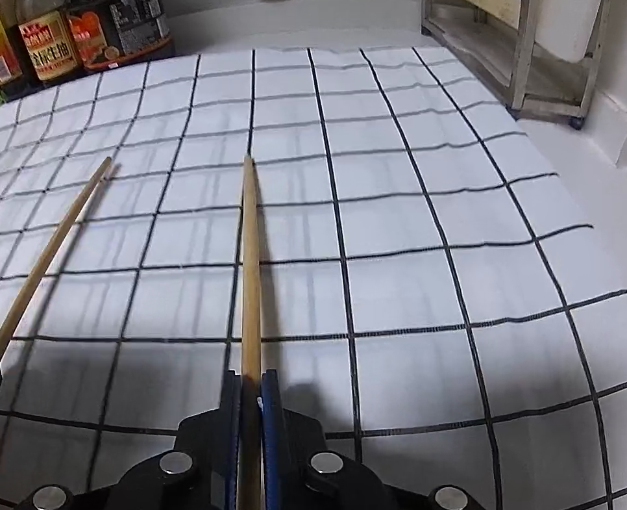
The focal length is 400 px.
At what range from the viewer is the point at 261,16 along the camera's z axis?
1.290 ft

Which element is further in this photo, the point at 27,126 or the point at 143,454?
the point at 27,126

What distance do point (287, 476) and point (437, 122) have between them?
0.227 meters

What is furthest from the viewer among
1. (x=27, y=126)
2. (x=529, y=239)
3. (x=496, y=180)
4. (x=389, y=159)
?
(x=27, y=126)

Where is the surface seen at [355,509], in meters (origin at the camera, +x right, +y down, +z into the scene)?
(0.009, 0.045, 0.061)

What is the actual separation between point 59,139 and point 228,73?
0.490 feet

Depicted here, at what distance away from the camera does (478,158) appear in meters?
0.210

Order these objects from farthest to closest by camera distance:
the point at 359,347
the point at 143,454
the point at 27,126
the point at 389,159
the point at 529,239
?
the point at 27,126 → the point at 389,159 → the point at 529,239 → the point at 359,347 → the point at 143,454

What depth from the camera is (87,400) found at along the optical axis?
0.128 m

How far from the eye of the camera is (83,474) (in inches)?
4.27

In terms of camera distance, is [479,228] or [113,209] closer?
[479,228]

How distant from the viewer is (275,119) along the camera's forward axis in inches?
10.04

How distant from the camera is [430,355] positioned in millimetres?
140

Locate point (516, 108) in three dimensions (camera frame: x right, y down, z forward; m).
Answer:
(0.155, -0.111, 0.258)

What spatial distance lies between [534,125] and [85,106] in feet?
1.199

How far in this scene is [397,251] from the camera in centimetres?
17.3

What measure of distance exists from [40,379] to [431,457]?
15.6cm

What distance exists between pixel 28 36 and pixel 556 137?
500 millimetres

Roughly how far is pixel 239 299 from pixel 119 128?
0.641 ft

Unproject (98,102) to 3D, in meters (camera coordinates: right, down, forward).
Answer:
(-0.179, -0.138, 0.291)

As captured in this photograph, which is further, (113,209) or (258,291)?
(113,209)

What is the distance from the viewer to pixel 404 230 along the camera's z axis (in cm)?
18.1

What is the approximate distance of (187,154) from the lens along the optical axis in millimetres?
235
